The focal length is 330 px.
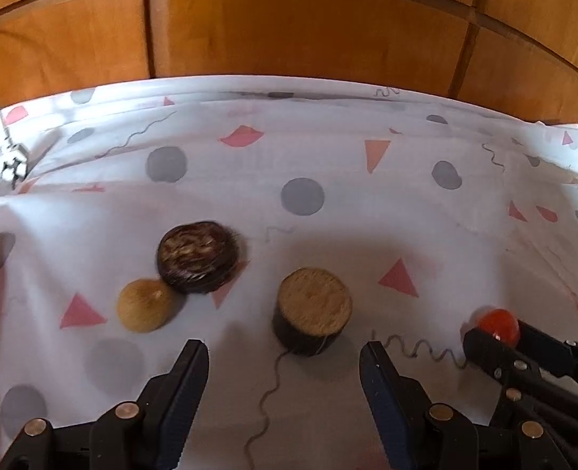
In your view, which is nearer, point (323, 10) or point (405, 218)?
point (405, 218)

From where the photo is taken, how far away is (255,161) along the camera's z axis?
23.1cm

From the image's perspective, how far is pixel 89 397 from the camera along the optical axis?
4.45 inches

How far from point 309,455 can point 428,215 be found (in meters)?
0.186

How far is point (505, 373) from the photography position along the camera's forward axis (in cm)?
11.7

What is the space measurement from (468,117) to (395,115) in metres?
0.132

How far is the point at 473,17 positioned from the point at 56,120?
1.684ft

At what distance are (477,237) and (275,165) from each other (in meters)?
0.164

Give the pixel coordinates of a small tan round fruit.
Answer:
(145, 305)

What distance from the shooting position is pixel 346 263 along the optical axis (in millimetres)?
193

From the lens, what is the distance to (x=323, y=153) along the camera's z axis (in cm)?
24.4

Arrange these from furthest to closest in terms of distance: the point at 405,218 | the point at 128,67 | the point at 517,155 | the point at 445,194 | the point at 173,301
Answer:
the point at 128,67 > the point at 517,155 > the point at 445,194 > the point at 405,218 > the point at 173,301

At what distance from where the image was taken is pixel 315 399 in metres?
0.133

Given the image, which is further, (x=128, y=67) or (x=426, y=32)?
(x=426, y=32)

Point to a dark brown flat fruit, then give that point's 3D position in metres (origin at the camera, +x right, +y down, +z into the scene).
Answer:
[198, 256], at (-0.045, 0.010, 0.157)

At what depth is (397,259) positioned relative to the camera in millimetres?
199

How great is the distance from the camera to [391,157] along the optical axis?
0.842 feet

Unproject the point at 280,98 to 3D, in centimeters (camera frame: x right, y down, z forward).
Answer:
(-0.8, -15.1, 34.0)

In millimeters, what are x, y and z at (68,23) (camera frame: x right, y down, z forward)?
(-234, -235, 239)
